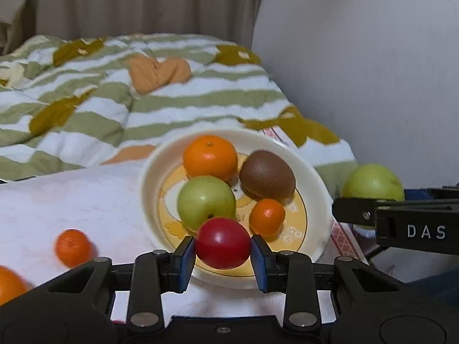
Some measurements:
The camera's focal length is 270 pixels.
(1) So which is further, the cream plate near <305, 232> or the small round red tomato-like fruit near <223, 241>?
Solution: the cream plate
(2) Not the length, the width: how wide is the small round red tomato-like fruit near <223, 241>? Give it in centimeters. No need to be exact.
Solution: about 3 cm
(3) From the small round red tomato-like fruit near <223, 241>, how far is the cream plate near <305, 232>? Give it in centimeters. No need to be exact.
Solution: about 17 cm
